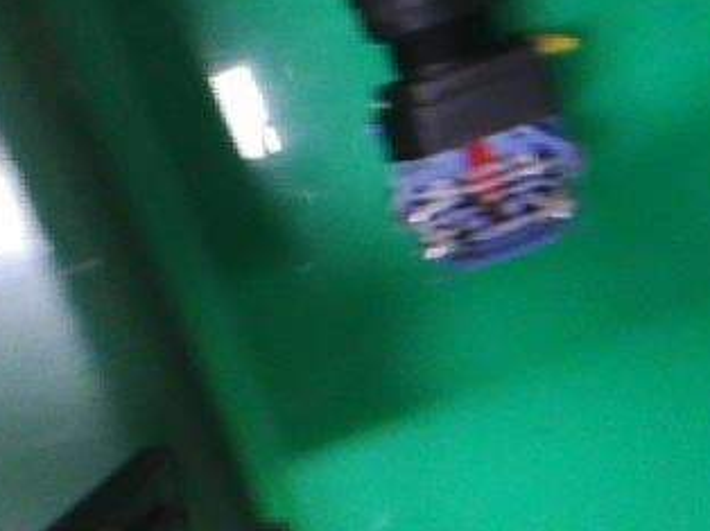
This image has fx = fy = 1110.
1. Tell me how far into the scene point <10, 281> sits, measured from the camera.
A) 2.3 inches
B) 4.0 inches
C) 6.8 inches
C
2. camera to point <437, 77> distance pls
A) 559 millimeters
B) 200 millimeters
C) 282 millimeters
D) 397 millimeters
B
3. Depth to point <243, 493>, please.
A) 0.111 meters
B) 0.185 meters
B
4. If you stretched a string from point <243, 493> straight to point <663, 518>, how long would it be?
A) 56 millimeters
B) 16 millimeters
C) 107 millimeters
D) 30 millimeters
C
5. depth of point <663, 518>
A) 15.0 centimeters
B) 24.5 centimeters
B
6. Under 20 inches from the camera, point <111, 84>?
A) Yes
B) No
A
